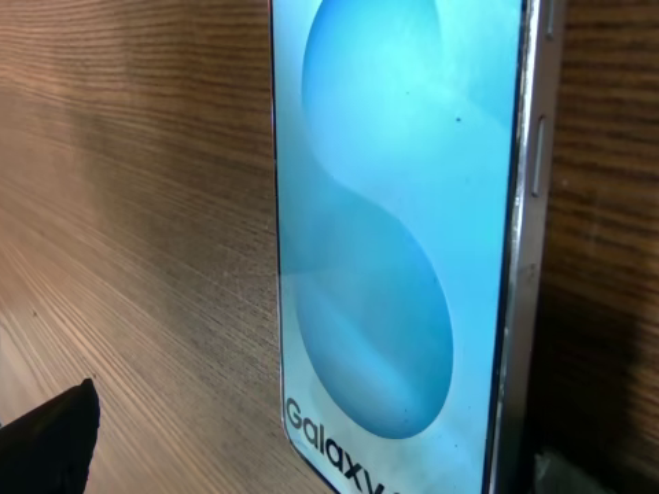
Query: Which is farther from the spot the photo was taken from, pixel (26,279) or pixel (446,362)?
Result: Pixel (26,279) is farther.
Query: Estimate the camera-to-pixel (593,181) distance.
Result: It's about 7.9 cm away.
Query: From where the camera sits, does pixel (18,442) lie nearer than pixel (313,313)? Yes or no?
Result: yes
